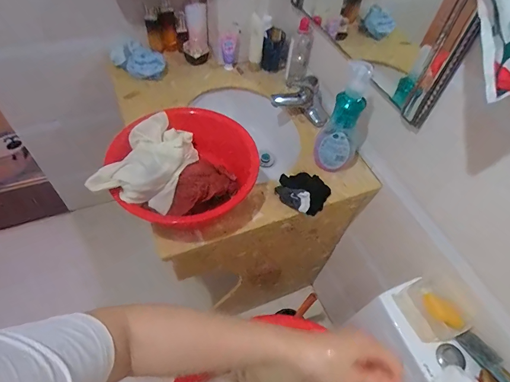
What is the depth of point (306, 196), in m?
0.780
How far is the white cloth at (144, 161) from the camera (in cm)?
71.1
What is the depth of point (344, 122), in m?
0.759
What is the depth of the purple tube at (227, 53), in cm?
109.4
